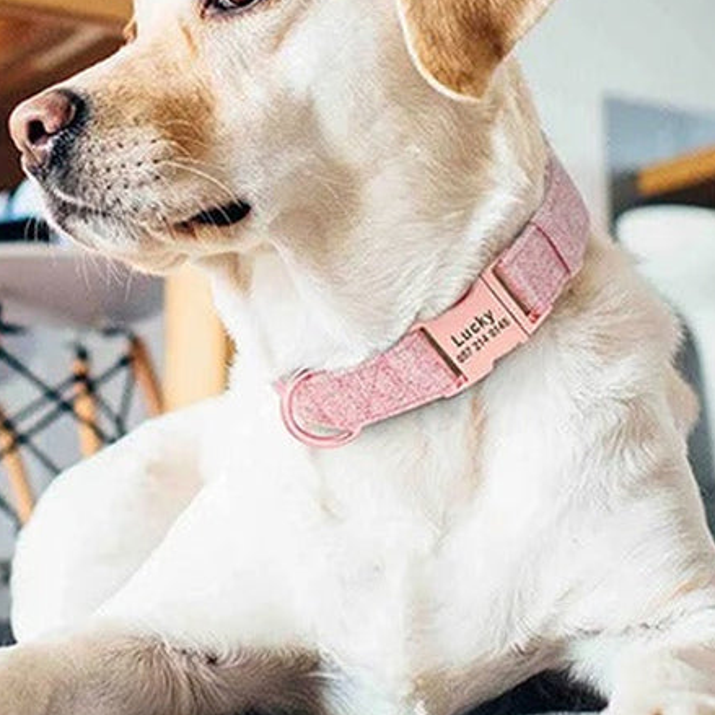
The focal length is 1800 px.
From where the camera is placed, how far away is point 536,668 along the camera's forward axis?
3.35 ft

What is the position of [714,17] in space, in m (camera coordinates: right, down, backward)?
(1.05, -1.00, -5.27)

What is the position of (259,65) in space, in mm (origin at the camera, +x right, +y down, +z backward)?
(-59, -177, -1085)

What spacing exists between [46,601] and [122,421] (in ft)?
5.22

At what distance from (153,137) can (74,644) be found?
0.30 metres

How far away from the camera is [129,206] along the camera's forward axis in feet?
3.38

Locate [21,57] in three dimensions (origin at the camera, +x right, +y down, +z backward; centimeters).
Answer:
(-43, -39, -231)

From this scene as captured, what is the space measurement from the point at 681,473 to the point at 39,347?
2.49 metres

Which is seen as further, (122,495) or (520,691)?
(122,495)

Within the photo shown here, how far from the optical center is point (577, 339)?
103 centimetres

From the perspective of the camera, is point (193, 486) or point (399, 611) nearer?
point (399, 611)

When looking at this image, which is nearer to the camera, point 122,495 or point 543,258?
point 543,258

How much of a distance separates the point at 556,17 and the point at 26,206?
2.37 m

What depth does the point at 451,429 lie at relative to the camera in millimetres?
1030

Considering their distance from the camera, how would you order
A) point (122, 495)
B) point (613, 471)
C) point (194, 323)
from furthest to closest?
point (194, 323)
point (122, 495)
point (613, 471)

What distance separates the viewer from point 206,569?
1.10 meters

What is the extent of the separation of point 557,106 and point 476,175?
3.86 metres

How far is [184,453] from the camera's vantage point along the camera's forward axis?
141cm

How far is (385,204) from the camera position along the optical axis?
1088 millimetres

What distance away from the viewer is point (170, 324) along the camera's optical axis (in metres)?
2.08

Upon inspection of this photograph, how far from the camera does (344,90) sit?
108cm

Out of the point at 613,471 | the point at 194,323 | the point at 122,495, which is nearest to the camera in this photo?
the point at 613,471

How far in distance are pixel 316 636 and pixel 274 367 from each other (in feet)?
0.59
